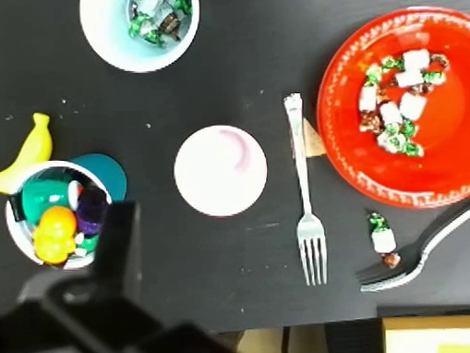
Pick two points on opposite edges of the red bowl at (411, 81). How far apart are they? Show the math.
Physical size ~ 17.8 cm
Edge pixels: (386, 16), (459, 200)
Apparent size = sqrt((459 - 386)**2 + (200 - 16)**2) = 198 px
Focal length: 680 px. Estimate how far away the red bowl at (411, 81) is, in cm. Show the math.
Distance = focal length * physical size / apparent size = 680 * 17.8 / 198 = 61.1 cm
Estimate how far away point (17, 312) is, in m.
0.118
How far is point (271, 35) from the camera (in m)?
0.649
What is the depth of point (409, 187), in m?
0.618
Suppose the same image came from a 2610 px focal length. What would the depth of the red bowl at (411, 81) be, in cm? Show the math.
Distance = focal length * physical size / apparent size = 2610 * 17.8 / 198 = 234.6 cm
